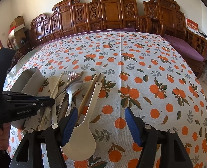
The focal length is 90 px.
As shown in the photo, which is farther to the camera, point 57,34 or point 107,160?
point 57,34

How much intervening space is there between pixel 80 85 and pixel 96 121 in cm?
9.0

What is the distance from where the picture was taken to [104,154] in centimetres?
10.9

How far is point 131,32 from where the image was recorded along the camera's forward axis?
50.1 centimetres

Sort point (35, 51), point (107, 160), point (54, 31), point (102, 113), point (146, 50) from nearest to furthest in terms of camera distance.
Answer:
point (107, 160)
point (102, 113)
point (146, 50)
point (35, 51)
point (54, 31)

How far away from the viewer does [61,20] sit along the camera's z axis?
1.034m

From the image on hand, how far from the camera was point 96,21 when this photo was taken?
1.001m

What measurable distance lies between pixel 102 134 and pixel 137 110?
80 mm

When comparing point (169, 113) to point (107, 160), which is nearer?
point (107, 160)

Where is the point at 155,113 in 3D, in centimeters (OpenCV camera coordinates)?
(10.3, 5.7, 14.5)

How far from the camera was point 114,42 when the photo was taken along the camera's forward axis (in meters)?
0.392

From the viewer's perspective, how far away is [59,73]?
27.3 centimetres

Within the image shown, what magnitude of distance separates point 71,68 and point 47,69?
0.403 feet

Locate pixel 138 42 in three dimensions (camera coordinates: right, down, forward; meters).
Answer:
(0.168, -0.199, 0.370)

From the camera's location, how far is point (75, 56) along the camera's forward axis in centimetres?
33.8

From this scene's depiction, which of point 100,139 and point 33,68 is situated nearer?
point 100,139

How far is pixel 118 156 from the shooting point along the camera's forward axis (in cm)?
10.3

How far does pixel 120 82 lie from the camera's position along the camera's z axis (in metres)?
0.211

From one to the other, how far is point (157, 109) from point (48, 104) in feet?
0.747

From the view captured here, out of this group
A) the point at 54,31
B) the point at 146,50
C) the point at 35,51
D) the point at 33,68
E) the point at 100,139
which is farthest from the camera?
the point at 54,31

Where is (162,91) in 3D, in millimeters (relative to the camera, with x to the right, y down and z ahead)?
(139, 17, 175)

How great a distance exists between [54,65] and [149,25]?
68.6 centimetres

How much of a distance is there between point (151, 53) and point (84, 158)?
37.6 cm
